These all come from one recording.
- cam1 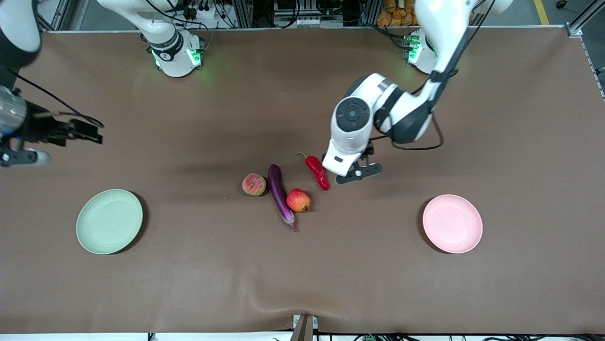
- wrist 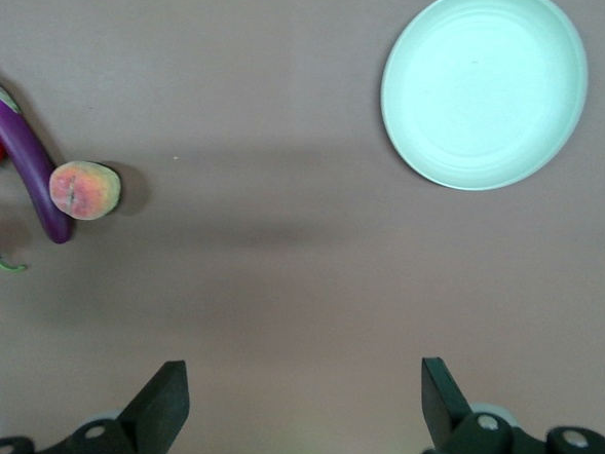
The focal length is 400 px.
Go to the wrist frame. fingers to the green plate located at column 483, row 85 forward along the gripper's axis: 32.7 cm
